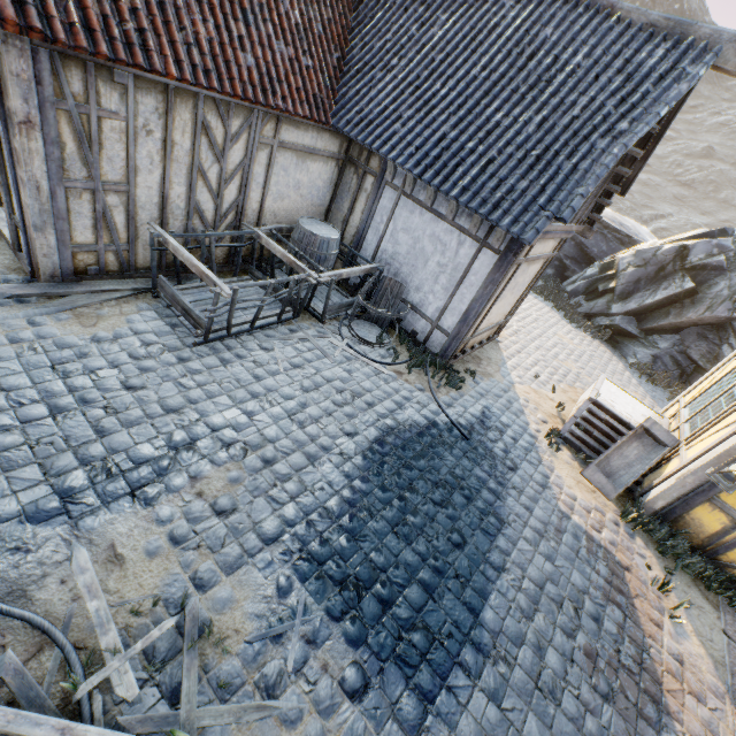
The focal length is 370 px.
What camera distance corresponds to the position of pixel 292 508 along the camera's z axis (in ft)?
13.5

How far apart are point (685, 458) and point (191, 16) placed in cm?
995

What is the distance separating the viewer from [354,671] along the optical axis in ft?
10.6

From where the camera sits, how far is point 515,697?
11.6 ft

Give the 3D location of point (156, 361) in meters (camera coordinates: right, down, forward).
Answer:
(-2.85, -0.09, 4.97)

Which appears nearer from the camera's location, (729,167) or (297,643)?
(297,643)

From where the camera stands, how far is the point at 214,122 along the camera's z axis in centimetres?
542

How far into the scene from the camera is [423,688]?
131 inches

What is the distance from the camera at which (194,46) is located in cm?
484

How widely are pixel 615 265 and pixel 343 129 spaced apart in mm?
12680

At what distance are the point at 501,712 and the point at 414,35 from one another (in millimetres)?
9930

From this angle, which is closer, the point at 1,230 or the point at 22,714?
the point at 22,714

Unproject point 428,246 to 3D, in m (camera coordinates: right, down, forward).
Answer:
(1.17, -2.35, 7.14)

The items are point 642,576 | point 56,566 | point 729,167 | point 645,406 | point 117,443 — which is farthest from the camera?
point 729,167

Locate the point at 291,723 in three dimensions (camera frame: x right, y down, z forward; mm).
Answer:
(-589, 2739, 2832)

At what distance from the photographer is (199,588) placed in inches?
128

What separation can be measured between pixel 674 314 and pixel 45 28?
1585 centimetres

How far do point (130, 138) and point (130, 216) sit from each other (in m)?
1.05

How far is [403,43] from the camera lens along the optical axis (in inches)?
266

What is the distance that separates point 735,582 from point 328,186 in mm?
10005

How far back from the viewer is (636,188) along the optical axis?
4547 cm

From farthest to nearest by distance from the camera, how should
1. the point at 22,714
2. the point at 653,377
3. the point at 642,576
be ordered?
the point at 653,377 → the point at 642,576 → the point at 22,714

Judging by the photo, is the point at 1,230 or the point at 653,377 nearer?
the point at 1,230
